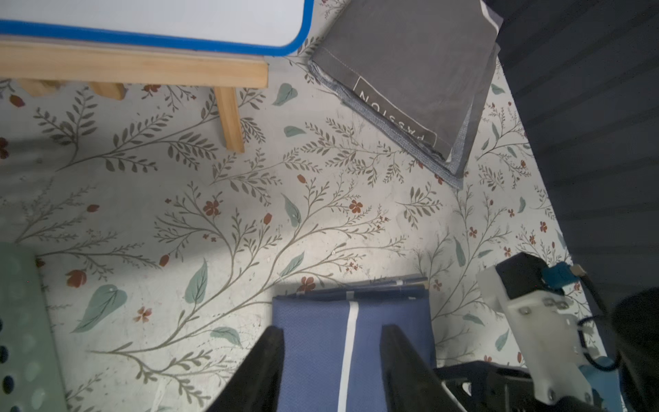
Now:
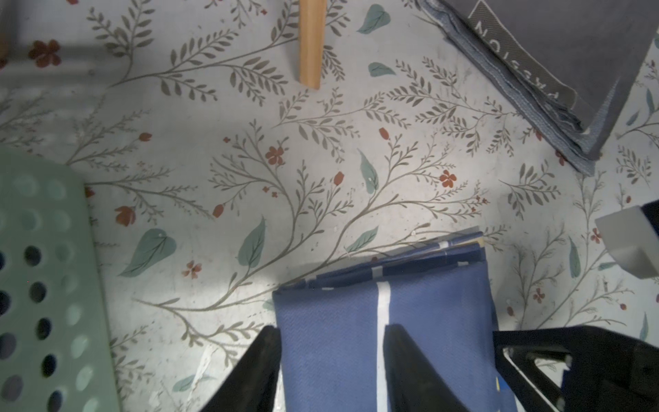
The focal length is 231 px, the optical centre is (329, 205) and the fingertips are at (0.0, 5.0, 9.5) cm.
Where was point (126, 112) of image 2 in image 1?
[73, 189]
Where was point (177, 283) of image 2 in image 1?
[129, 329]
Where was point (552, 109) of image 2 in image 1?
[424, 146]
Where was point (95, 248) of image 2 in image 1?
[48, 311]
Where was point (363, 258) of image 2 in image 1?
[294, 279]
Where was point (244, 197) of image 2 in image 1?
[187, 246]
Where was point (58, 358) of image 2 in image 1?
[21, 409]
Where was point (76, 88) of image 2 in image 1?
[24, 175]
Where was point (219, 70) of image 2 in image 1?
[158, 146]
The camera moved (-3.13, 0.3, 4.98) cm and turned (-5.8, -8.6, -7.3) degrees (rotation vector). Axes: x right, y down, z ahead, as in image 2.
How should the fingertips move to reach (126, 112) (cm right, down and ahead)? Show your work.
Match in image 1: (73, 189)
Lens distortion: small, but non-square pixels can throw off triangulation
Estimated depth ≈ 14.4 cm
Right of the camera ≈ -12.7 cm
Down from the camera ≈ -5.5 cm
Offset = (right, down, depth) - fingertips = (-12.7, -5.5, 14.4) - (0.0, 5.0, 9.5) = (-12.7, -10.5, 4.9) cm
Is that point where the fingertips would close? no
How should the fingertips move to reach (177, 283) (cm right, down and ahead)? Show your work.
Match in image 1: (129, 329)
Lens distortion: small, but non-square pixels can throw off triangulation
Estimated depth ≈ 14.3 cm
Right of the camera ≈ -9.4 cm
Down from the camera ≈ 4.5 cm
Offset = (right, down, depth) - fingertips = (-9.4, 4.5, 14.3) - (0.0, 5.0, 9.5) = (-9.4, -0.5, 4.8) cm
Is that point where the fingertips would close? no
